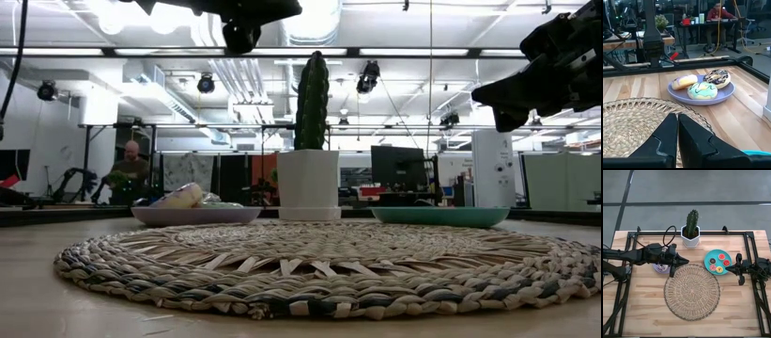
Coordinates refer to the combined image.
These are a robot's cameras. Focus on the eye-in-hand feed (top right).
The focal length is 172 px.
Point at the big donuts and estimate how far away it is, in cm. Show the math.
Position in the image: (702, 91)
Opposite edges: (687, 91), (717, 90)
Size in pixels = √((717 − 687)² + (91 − 90)²) = 30 px
True size ≈ 8.4 cm
Depth = focal length × true size ÷ size in pixels = 172 × 8.4 ÷ 30 = 48.2 cm
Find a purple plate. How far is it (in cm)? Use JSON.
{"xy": [680, 98], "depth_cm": 46.4}
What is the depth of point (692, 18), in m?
3.428
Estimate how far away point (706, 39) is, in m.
3.961
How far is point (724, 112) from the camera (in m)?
0.422
